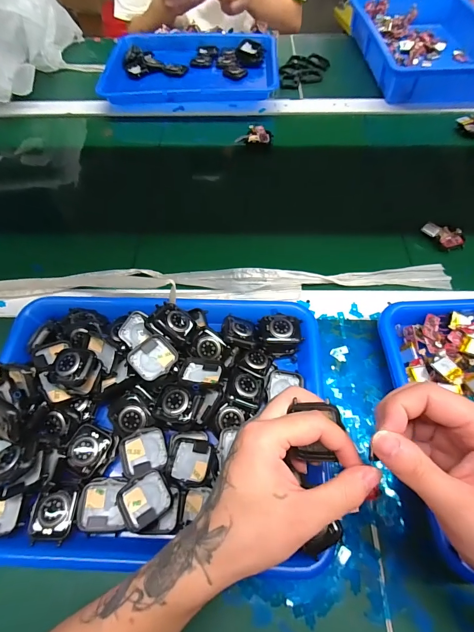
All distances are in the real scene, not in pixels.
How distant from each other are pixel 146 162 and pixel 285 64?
72.9cm

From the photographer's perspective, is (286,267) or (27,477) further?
(286,267)

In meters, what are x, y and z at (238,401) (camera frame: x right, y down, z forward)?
(0.002, 0.082, 0.316)

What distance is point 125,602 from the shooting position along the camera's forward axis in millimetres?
202

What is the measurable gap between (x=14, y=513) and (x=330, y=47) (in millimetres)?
962

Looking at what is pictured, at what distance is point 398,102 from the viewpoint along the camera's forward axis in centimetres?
60.2

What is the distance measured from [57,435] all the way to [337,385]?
0.285m

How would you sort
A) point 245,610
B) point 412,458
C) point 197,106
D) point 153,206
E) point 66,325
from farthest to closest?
1. point 153,206
2. point 197,106
3. point 66,325
4. point 245,610
5. point 412,458

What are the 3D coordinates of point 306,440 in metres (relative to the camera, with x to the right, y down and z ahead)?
(0.044, 0.079, 0.212)

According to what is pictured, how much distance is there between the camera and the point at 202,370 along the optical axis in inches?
13.39

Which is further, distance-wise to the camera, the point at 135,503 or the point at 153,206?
the point at 153,206

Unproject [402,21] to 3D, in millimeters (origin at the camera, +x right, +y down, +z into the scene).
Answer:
(371, -661, 742)

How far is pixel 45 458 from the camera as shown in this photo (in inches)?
11.75

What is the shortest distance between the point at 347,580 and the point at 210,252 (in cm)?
134.6

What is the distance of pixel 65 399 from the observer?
319mm

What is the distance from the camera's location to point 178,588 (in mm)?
194

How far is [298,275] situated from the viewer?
15.94 inches

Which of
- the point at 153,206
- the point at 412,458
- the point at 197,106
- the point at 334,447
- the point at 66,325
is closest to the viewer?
the point at 412,458

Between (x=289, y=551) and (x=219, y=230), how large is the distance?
53.07 inches

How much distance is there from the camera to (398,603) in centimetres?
26.8

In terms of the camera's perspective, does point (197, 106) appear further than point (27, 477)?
Yes

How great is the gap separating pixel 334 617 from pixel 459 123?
0.720 meters

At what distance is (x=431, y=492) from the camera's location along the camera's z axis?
185mm
